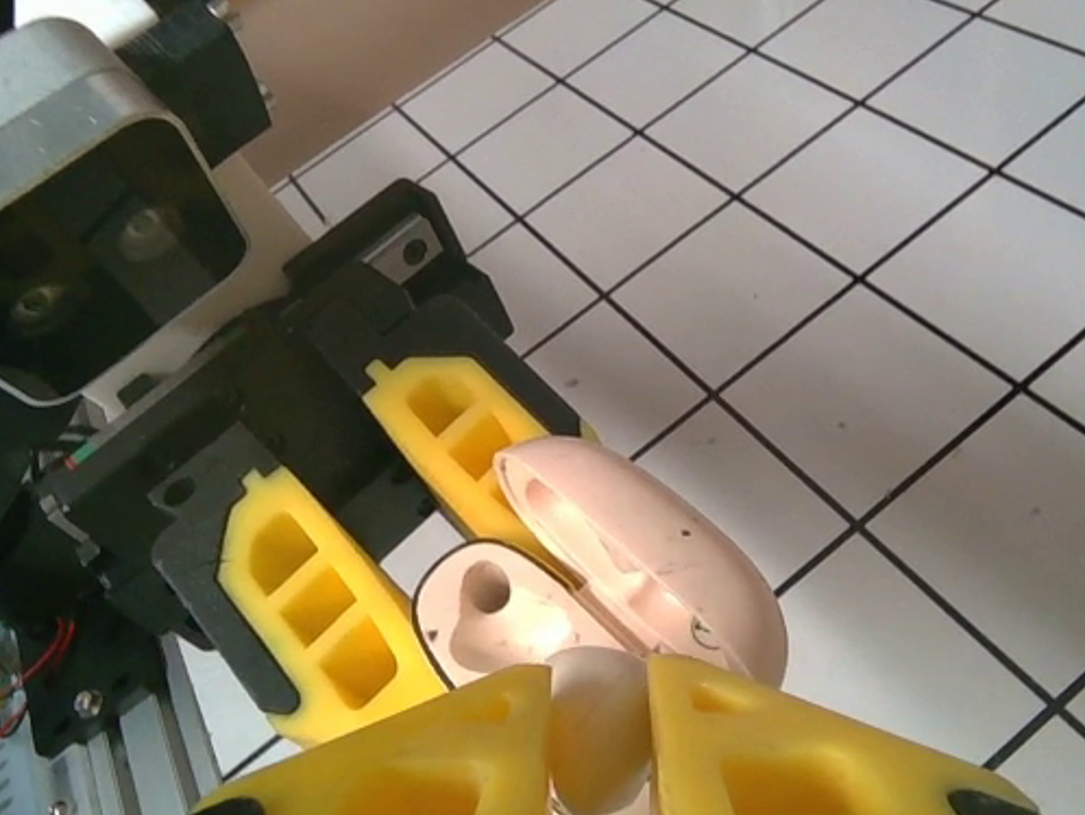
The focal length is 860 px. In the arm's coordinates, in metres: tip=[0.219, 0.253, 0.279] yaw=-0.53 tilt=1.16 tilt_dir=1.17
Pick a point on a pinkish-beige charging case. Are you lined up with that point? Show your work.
Pinkish-beige charging case: pixel (689, 585)
Going straight down, the gripper lands at: (598, 705)
Error right in the picture ≈ 0.010 m
Error up in the picture ≈ 0.016 m
Picture right, in the arm's axes = (cos(yaw), sin(yaw)) = (cos(-0.53), sin(-0.53)) = (0.863, -0.506)
Picture up, in the arm's axes = (-sin(yaw), cos(yaw)) = (0.506, 0.863)
Move = error right × picture right + error up × picture up = 0.010 × (0.863, -0.506) + 0.016 × (0.506, 0.863) = (0.017, 0.009) m
Target = tip + move = (0.219, 0.253) + (0.017, 0.009) = (0.236, 0.262) m
Length of the move = √(0.017² + 0.009²) = 0.019 m
Lined up (within 0.02 m)? 0.019 < 0.02, so yes
